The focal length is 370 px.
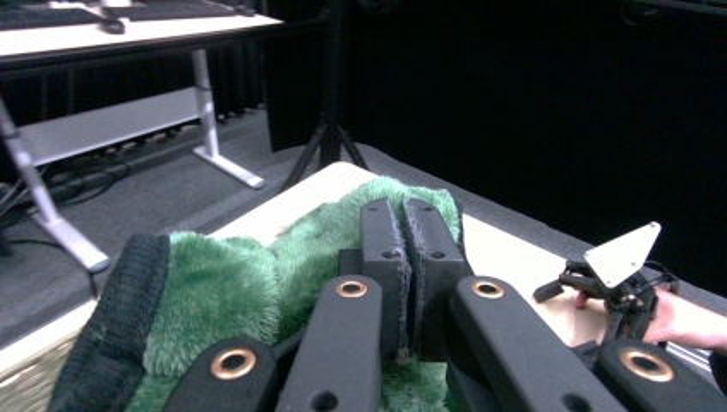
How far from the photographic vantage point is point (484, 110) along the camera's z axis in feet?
4.936

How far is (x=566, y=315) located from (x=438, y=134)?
1256 mm

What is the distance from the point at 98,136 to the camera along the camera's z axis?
5.044 feet

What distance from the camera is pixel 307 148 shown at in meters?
1.802

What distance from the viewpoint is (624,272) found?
0.411 metres

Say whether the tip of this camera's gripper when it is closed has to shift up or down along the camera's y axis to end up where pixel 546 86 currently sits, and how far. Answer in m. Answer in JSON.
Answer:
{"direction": "up", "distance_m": 0.437}

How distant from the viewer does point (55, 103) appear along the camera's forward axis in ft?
5.155

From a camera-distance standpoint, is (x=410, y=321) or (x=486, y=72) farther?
(x=486, y=72)

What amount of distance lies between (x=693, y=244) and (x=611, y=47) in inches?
29.59

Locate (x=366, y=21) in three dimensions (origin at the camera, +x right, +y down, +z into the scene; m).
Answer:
(0.010, -0.805, 1.616)

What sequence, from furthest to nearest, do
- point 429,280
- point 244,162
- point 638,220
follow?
point 244,162, point 638,220, point 429,280

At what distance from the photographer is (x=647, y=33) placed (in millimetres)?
1104

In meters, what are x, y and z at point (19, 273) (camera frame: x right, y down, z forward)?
(-1.183, 0.232, 1.272)

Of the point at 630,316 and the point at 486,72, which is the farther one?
the point at 486,72

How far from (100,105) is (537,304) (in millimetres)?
2040

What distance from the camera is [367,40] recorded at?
1.653 m

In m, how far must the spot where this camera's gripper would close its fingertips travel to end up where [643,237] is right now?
0.424

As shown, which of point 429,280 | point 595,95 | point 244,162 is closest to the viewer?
point 429,280

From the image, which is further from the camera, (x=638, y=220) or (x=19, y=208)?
(x=19, y=208)

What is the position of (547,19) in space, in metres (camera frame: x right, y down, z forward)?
(0.613, -0.621, 1.230)

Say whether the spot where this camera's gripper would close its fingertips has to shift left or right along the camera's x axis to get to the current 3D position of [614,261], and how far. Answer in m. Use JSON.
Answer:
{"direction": "right", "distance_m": 0.277}

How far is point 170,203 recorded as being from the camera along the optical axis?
1.677m

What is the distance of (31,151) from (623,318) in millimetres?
1825

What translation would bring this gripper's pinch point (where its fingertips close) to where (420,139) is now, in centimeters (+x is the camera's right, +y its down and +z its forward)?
(25.9, -31.9, 163.5)

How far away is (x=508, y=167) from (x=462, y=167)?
0.680 feet

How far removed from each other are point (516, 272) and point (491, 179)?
1125 mm

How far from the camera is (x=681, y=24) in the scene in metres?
1.055
